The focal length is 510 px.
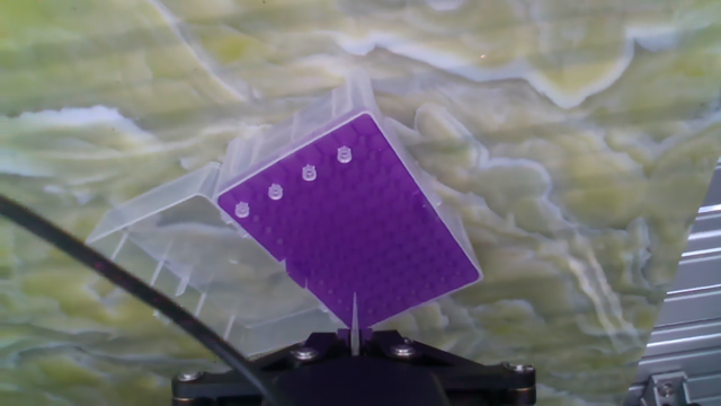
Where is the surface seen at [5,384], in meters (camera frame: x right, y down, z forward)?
(-0.261, 0.135, 0.370)

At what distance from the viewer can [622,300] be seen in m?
0.362

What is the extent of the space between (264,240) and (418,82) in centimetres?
10.5

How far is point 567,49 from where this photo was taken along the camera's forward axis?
239 millimetres

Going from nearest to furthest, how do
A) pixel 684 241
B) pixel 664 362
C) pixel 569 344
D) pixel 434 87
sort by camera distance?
pixel 434 87, pixel 684 241, pixel 569 344, pixel 664 362

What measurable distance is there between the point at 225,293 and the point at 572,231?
22.0 centimetres

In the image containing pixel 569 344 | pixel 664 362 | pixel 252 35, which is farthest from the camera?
pixel 664 362

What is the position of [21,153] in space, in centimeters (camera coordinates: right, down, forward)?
(-16.8, -2.2, 25.2)

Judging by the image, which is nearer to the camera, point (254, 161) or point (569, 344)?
point (254, 161)

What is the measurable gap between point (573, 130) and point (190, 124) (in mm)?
195

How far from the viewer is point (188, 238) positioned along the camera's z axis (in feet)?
0.963

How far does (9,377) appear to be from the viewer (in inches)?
14.37

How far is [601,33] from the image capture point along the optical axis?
0.771 ft

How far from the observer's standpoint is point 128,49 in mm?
224

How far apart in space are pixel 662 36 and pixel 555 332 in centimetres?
22.4

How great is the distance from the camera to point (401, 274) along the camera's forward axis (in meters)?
0.263

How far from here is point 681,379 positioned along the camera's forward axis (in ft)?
1.408

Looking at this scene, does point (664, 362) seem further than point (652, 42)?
Yes

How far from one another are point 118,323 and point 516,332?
0.908ft

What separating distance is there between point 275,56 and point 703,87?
213 mm

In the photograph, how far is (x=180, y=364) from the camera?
1.216 ft

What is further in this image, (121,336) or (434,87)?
(121,336)

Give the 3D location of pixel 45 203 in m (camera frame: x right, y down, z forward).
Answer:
(-0.169, 0.003, 0.272)
